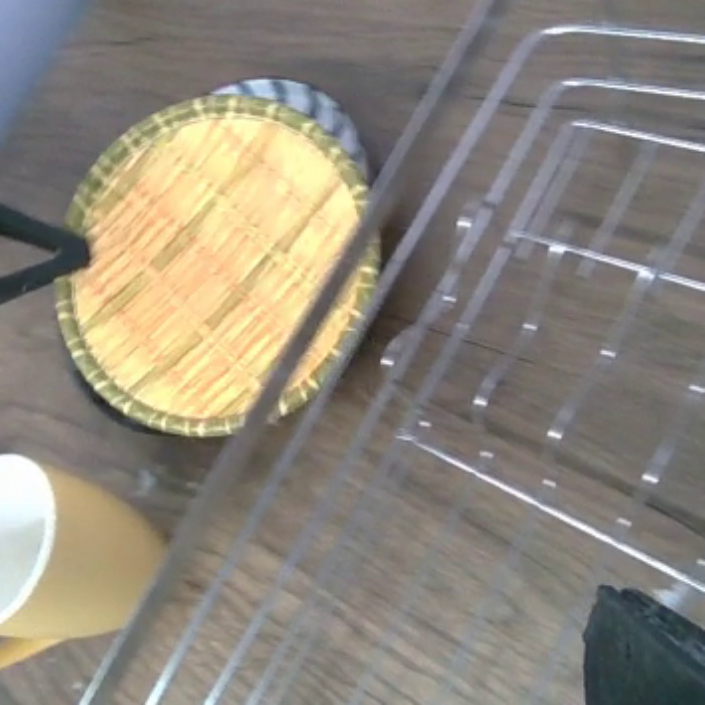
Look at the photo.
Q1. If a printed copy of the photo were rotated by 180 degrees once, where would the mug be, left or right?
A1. Right.

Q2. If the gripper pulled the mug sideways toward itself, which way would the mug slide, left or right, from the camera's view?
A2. Right.

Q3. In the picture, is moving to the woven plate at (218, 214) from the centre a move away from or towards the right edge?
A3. Away from.

